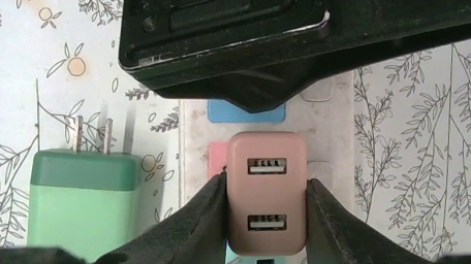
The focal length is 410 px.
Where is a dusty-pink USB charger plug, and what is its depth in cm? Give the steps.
Location: (265, 182)
Opposite edges: (267, 132), (267, 254)
Size in the image = 254 - 132 = 122 px
Actual size: about 3.9 cm
Depth = focal length * actual size / size in the image = 410 * 3.9 / 122 = 13.1 cm
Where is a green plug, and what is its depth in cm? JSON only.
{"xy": [85, 192], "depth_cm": 16.5}
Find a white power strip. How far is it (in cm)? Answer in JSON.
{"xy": [318, 114], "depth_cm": 18.1}
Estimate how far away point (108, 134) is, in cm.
19.3
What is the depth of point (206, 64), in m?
0.09
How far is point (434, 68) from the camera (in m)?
0.23
